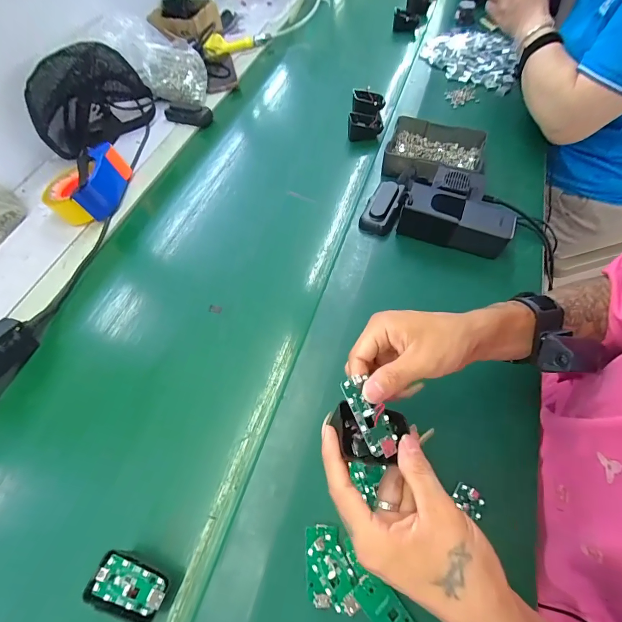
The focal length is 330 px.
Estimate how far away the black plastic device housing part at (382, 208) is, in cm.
54.6
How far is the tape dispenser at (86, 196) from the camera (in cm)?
60.7
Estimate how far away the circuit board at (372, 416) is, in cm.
26.0
